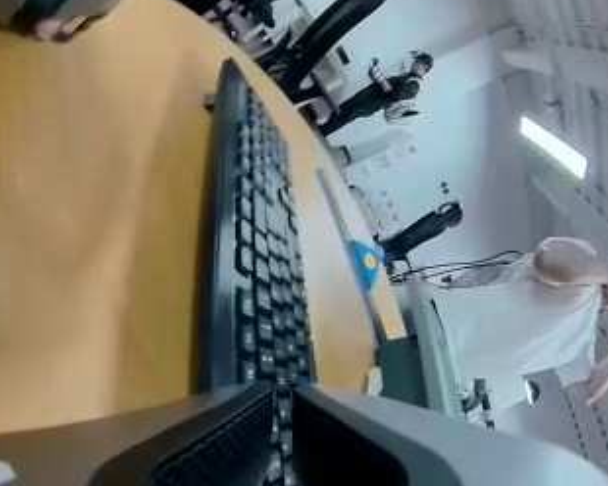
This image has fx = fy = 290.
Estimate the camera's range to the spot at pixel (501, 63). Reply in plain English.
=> The spot at pixel (501, 63) has a depth from the camera of 3.037m.
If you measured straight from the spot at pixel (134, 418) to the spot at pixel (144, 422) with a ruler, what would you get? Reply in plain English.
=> The Euclidean distance from the spot at pixel (134, 418) to the spot at pixel (144, 422) measures 0.004m.
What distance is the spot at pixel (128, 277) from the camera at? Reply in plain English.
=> The camera is separated from the spot at pixel (128, 277) by 0.136m.
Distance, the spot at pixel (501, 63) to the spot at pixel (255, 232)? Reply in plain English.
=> The segment joining the spot at pixel (501, 63) and the spot at pixel (255, 232) has a length of 4.416m.
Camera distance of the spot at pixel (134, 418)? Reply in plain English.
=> From where the picture was taken, the spot at pixel (134, 418) is about 0.067m away.
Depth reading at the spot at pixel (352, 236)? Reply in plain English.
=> The image puts the spot at pixel (352, 236) at a depth of 0.539m.
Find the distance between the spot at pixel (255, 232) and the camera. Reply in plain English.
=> The scene depth at the spot at pixel (255, 232) is 0.214m.
